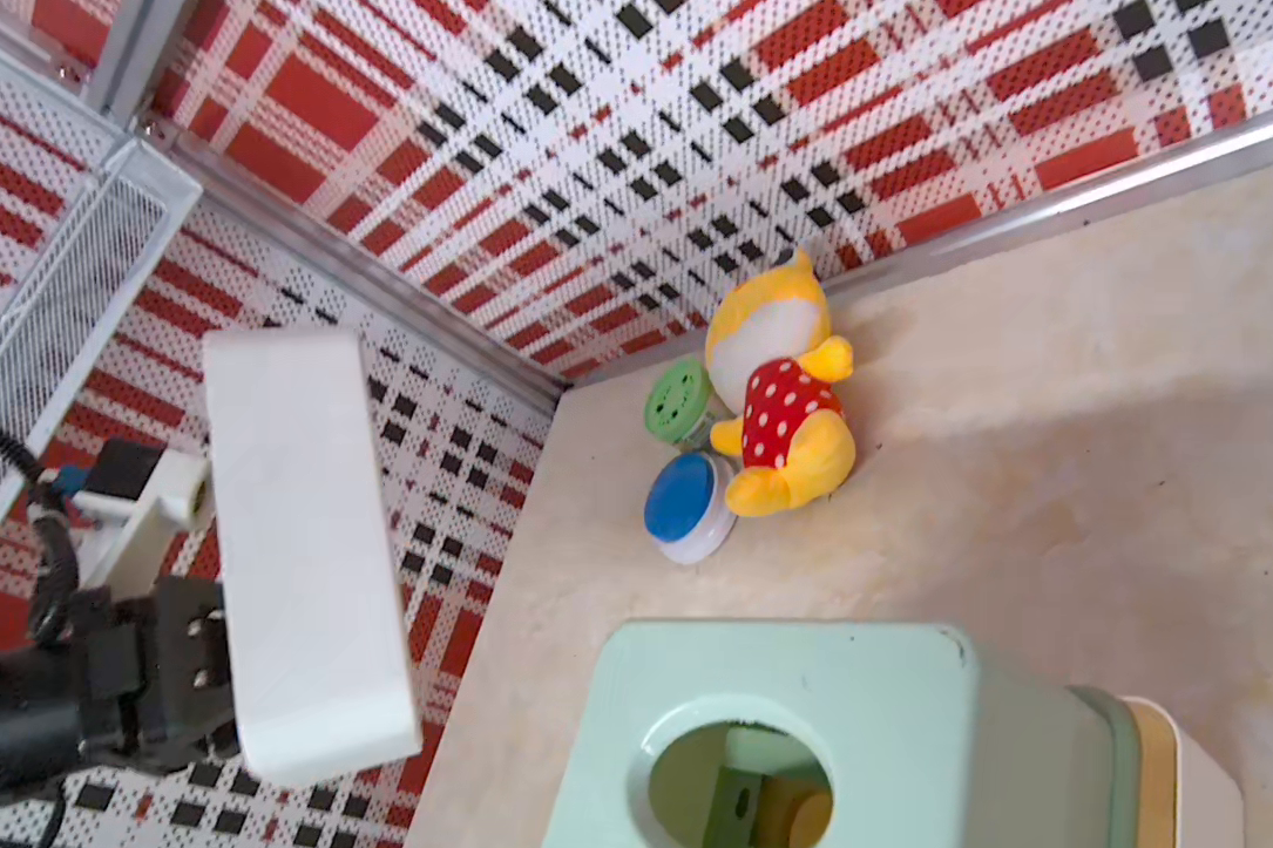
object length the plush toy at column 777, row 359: 16.5 centimetres.
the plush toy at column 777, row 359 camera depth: 55.8 centimetres.
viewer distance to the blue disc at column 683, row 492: 62.1 centimetres.
